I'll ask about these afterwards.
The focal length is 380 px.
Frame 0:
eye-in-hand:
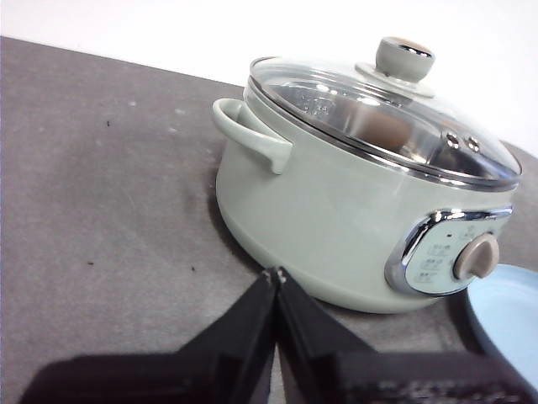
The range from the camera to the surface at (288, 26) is thirty inches.
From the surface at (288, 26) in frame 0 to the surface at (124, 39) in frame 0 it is twelve inches.
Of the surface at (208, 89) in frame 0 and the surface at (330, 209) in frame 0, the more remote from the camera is the surface at (208, 89) in frame 0.
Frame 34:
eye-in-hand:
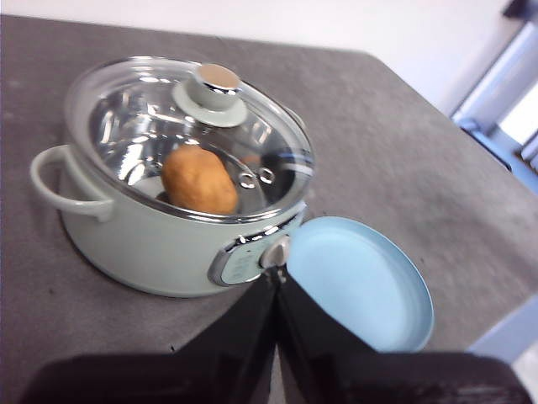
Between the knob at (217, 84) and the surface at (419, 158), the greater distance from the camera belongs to the surface at (419, 158).
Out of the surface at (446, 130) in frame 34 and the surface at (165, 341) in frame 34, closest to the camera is the surface at (165, 341) in frame 34.
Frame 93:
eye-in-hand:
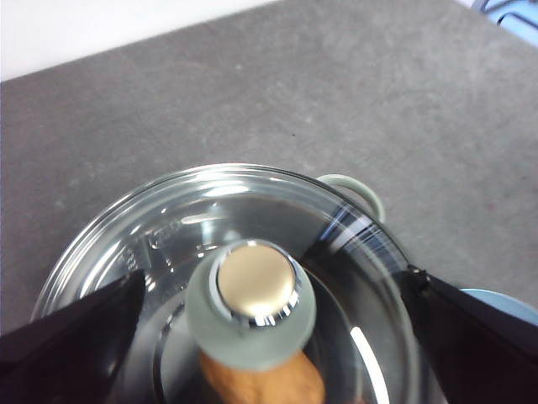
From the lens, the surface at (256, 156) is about twenty inches away.
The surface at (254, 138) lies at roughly twenty inches from the camera.
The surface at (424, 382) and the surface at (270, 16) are twenty-six inches apart.
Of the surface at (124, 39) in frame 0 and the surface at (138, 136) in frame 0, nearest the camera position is the surface at (138, 136) in frame 0.
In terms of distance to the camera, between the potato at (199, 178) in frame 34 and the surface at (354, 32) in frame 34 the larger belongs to the surface at (354, 32) in frame 34.
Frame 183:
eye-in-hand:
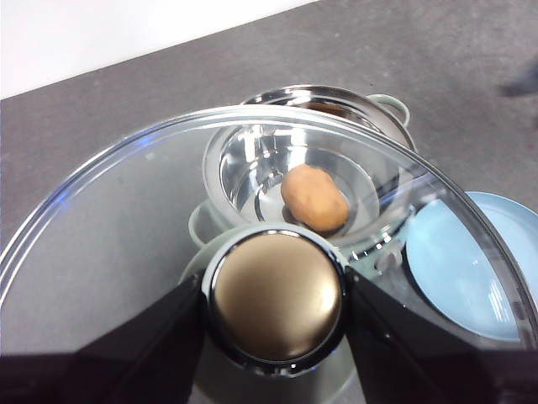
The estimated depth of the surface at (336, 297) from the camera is four inches.
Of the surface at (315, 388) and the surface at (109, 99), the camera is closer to the surface at (315, 388).
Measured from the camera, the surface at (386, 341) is three inches away.
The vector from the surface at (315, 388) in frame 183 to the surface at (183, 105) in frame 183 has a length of twenty-five inches.
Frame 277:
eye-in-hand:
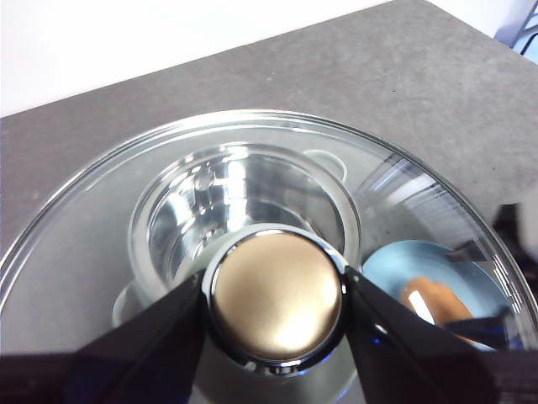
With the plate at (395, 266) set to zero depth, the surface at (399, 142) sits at six inches.
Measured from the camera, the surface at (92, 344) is three inches away.
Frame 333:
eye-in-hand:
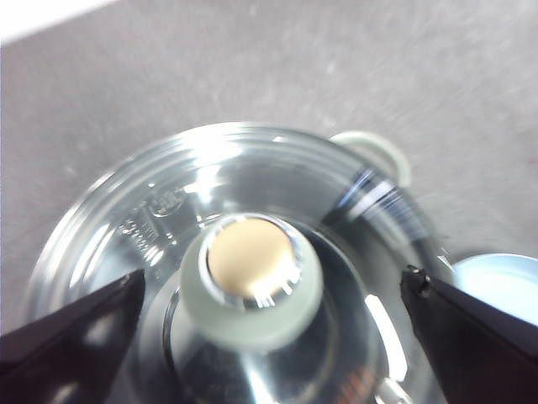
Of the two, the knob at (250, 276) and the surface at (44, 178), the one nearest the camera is the knob at (250, 276).
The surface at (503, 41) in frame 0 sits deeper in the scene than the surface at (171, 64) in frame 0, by six inches.
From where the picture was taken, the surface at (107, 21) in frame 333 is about twenty-one inches away.
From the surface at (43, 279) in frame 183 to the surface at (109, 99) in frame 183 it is fourteen inches.
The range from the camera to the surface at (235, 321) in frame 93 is seven inches.
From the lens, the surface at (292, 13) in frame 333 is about twenty-two inches away.
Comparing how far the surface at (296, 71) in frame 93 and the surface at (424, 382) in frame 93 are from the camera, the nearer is the surface at (424, 382) in frame 93.
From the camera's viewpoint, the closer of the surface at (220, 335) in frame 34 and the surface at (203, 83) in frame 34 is the surface at (220, 335) in frame 34.
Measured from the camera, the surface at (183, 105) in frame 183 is twenty-seven inches away.
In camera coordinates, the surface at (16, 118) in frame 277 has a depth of twenty-six inches.
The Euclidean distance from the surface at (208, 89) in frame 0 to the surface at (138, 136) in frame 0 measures eleven inches.
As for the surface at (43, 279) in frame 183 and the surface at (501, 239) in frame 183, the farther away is the surface at (43, 279) in frame 183.
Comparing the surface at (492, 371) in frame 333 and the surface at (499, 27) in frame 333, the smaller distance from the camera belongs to the surface at (492, 371) in frame 333.
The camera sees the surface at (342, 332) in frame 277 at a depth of four inches.
